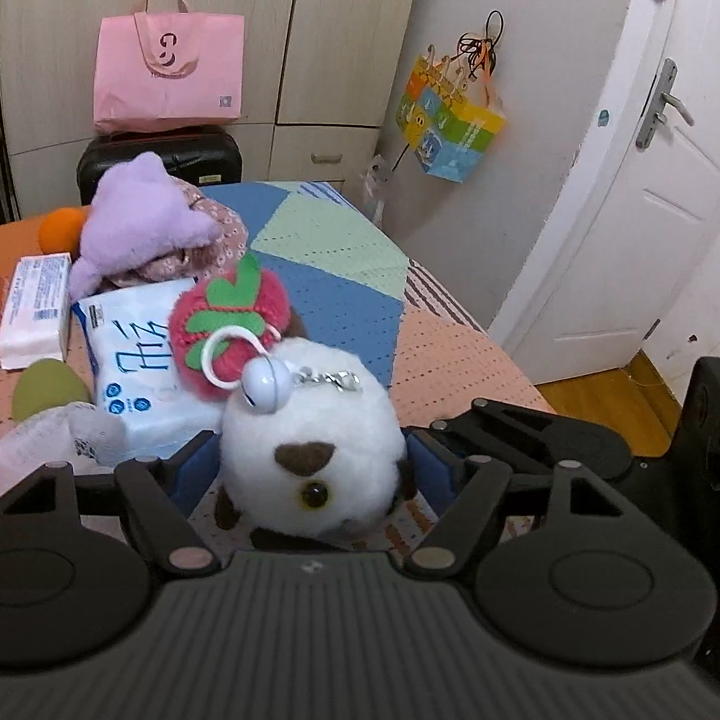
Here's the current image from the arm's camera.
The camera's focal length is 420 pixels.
Suppose a bug flipped the camera feed horizontally. Would the white fluffy toy then show up to the right or left of the tissue packet at (124, 323)?
Answer:
left
Scanning the photo bottom row first and moving up, which gets encountered later, the white fluffy toy or the tissue packet at (124, 323)?
Answer:
the tissue packet
For the shortest reach from an image edge to the tissue packet at (124, 323), should the arm enter from the left or right edge?
Answer:
left
